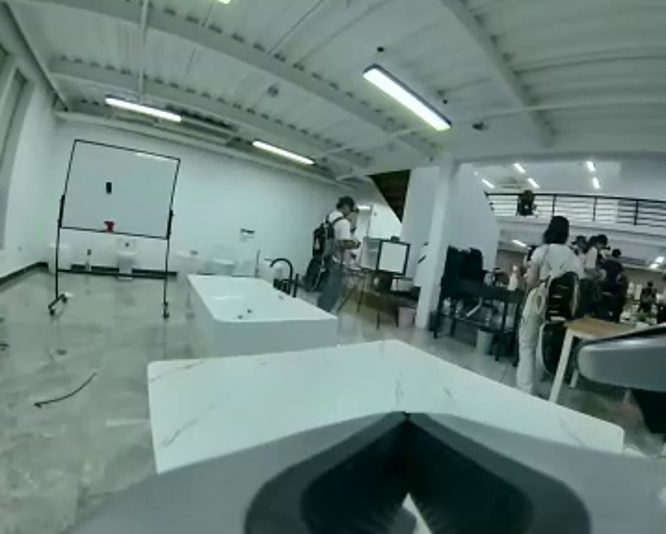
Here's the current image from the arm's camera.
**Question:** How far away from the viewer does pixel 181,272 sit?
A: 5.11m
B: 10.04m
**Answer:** A

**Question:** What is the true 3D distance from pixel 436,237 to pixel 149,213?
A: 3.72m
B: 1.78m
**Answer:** A

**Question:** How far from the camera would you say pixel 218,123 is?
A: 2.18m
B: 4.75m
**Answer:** B

